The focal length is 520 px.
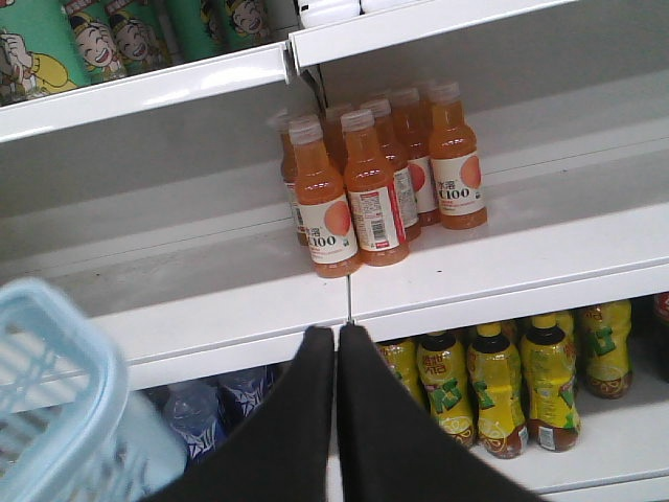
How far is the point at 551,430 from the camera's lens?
2.249ft

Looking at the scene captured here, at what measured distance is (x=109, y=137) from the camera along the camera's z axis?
850mm

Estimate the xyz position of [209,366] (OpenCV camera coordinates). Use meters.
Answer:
(-0.140, 0.148, 0.588)

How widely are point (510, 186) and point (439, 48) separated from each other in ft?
0.80

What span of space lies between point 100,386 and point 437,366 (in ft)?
1.68

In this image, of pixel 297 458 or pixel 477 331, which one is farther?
pixel 477 331

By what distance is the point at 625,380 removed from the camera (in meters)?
0.75

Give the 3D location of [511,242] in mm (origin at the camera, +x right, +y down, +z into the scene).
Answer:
(224, 8, 652)

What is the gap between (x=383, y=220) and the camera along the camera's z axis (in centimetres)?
64.8

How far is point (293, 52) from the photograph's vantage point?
0.46 meters

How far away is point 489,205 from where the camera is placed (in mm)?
777

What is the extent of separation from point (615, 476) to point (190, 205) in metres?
0.73

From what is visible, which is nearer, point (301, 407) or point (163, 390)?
point (301, 407)

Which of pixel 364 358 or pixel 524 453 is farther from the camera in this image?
pixel 524 453

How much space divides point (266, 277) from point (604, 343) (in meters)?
0.48

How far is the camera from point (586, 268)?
1.822ft

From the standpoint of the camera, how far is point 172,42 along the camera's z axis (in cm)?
76.1

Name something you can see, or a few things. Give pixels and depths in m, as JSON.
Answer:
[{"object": "basket", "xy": [53, 397], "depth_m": 0.599}]
